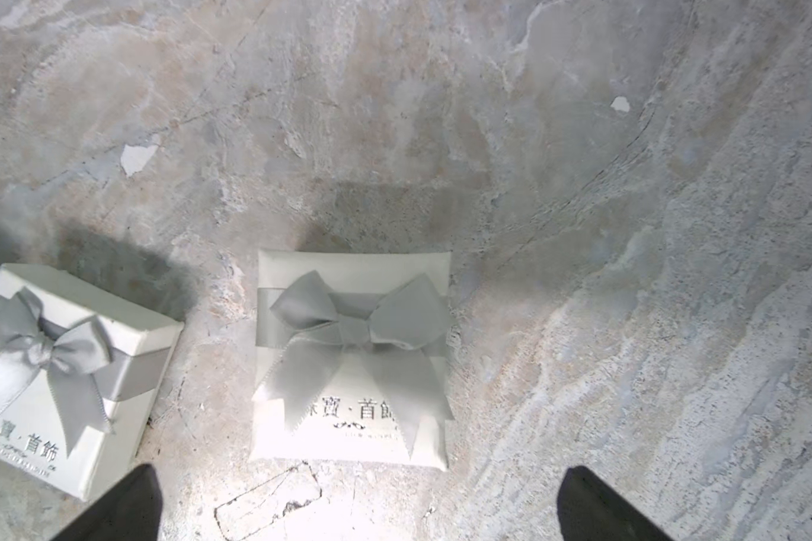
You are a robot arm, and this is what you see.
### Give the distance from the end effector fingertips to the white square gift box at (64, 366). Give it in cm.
14.2

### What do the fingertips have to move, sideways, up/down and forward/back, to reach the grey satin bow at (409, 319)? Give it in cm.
right: 1.9, up: 0.5, forward: 6.0

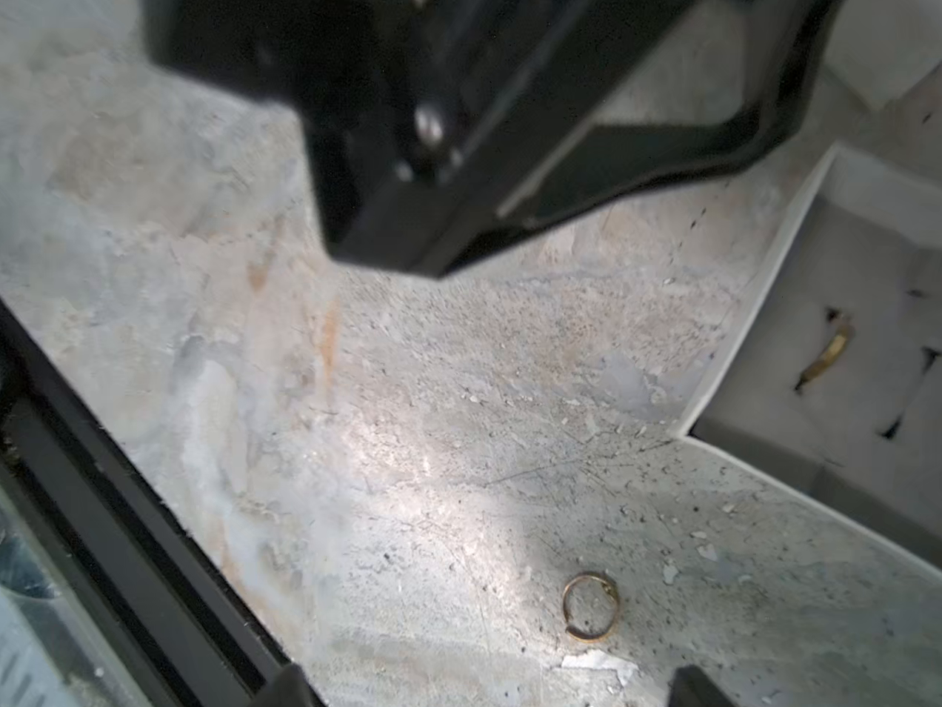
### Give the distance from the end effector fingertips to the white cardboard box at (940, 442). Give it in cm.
14.1

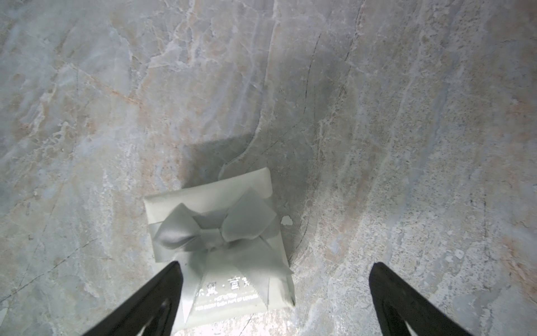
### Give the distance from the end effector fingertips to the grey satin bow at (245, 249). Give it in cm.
2.0

